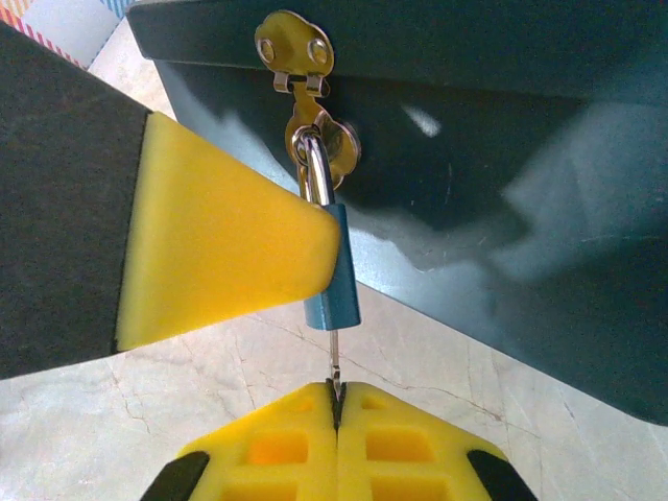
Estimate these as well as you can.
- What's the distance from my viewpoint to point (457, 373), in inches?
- Roughly 6.3in.
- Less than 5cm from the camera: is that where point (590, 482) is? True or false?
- False.
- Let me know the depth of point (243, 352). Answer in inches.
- Roughly 8.7in.
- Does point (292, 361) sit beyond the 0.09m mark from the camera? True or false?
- True.
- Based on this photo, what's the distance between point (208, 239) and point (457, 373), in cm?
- Roughly 12.9cm.
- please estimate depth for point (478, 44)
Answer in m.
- Roughly 0.062m.
